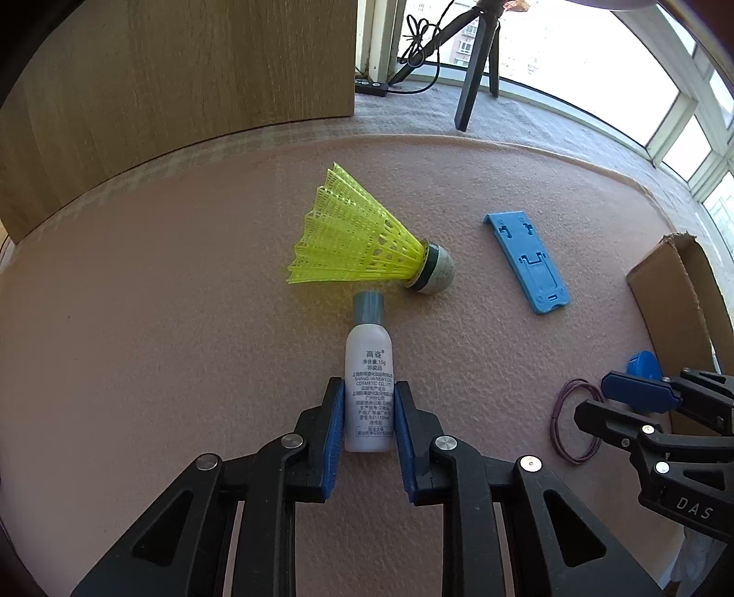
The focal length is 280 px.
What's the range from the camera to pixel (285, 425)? Somewhere near 11.8 centimeters.
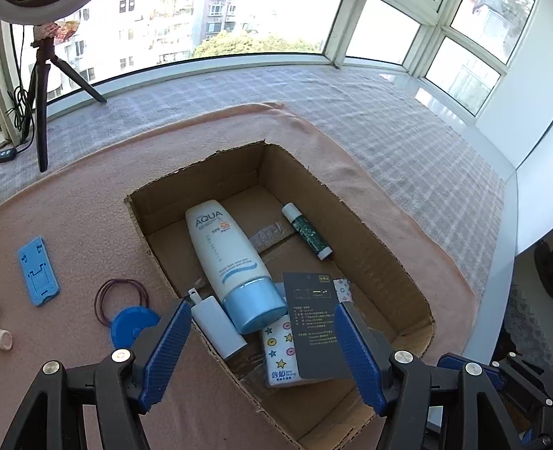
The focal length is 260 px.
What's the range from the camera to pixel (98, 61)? Somewhere near 35.0 centimeters.
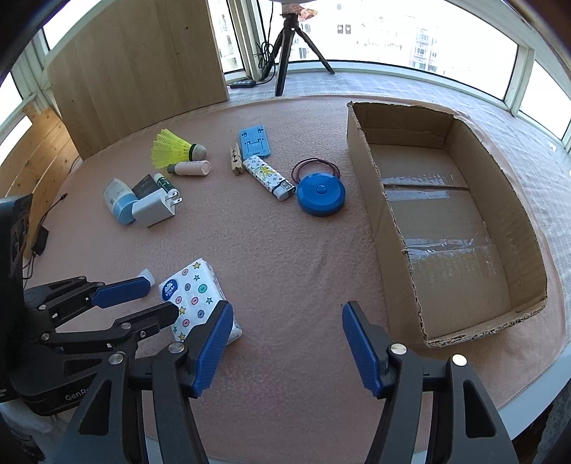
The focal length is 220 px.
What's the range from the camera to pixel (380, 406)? Somewhere near 13.2 centimeters.
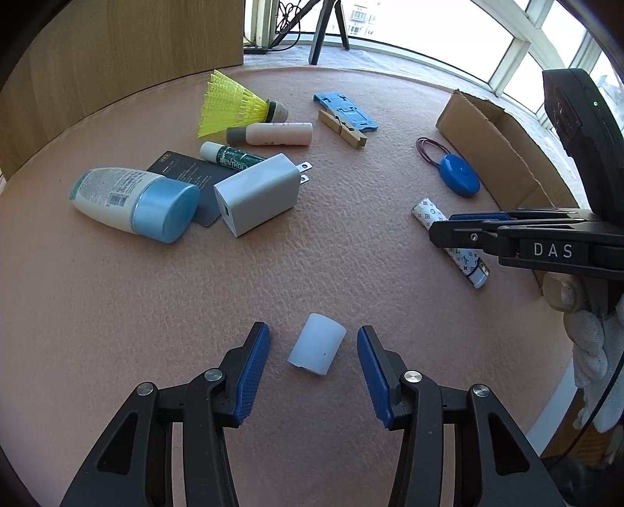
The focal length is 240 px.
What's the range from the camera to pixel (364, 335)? Somewhere near 10.5 centimeters.
